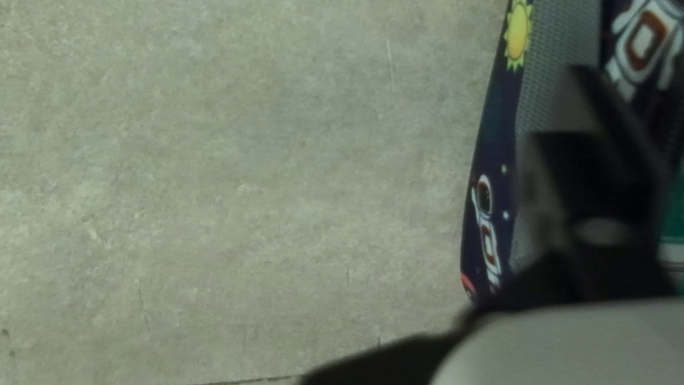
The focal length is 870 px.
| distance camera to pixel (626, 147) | 13.2 centimeters |
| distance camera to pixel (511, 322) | 8.6 centimeters |
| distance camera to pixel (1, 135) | 22.8 centimeters |
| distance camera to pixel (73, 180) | 24.1 centimeters |
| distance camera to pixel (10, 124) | 22.8 centimeters |
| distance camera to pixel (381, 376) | 10.7 centimeters |
